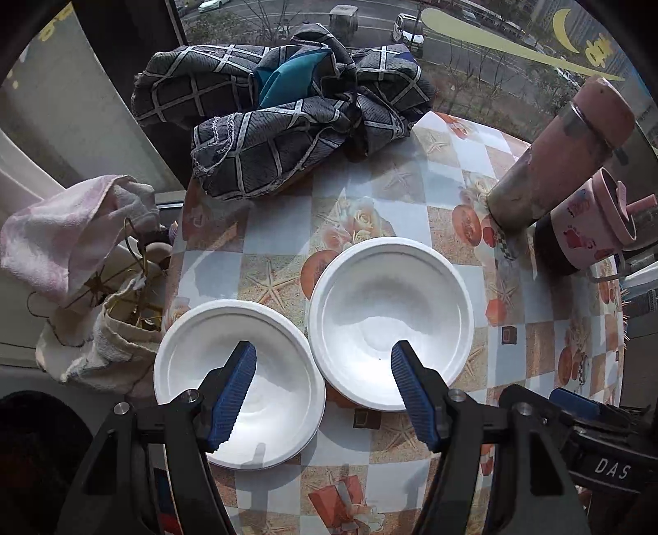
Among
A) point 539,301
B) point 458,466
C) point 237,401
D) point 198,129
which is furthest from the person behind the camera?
point 539,301

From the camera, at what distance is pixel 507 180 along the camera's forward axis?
214mm

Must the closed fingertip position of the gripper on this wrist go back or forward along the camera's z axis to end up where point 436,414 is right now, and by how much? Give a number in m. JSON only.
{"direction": "back", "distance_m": 0.064}

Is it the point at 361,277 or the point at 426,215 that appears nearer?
the point at 361,277

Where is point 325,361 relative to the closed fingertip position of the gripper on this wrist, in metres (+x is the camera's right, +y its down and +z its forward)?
(0.001, 0.021, 0.037)

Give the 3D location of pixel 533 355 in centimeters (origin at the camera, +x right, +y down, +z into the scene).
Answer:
(24.5, 8.8, 21.0)

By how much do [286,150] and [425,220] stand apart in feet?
0.514

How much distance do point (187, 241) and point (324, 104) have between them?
189 mm

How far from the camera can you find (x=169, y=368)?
0.529 feet

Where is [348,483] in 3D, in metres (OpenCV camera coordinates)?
(0.024, 0.189, 0.179)

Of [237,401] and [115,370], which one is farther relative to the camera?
[115,370]

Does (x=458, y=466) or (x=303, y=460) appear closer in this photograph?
(x=458, y=466)

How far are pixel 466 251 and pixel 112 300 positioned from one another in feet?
1.336

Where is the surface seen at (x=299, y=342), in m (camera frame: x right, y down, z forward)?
(-0.017, 0.043, 0.172)

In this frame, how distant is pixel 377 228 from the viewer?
0.794ft

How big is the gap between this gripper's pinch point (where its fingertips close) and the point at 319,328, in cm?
4.7

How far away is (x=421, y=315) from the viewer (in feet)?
0.725

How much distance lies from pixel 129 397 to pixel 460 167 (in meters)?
0.590

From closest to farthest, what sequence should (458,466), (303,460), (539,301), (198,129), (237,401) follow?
(458,466), (237,401), (198,129), (303,460), (539,301)

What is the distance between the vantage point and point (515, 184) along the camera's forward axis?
20.0cm

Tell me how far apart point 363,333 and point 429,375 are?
0.429 ft

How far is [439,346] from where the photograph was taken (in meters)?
0.194

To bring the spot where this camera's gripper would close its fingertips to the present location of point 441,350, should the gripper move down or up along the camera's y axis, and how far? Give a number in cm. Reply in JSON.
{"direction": "down", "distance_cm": 2.3}

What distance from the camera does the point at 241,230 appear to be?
0.775ft

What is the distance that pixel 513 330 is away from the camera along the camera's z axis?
8.58 inches

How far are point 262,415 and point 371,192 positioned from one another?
0.788ft

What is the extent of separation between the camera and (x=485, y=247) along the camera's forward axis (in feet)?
0.795
